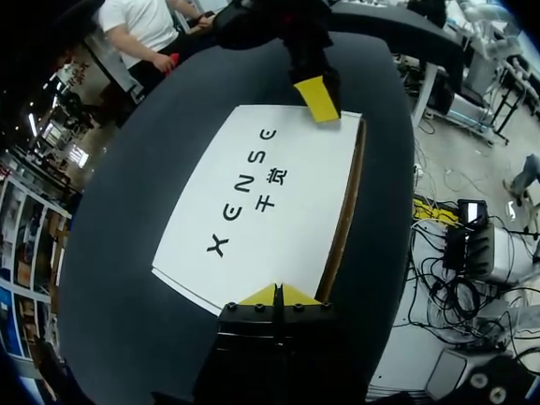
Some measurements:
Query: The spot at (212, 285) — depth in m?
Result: 0.130
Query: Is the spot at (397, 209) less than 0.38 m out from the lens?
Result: yes
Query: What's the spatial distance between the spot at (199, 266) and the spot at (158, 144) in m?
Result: 0.286
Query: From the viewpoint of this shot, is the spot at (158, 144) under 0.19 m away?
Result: no
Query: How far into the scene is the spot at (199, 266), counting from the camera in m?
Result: 0.138
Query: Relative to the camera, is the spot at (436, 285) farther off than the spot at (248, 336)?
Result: yes
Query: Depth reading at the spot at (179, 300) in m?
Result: 0.179
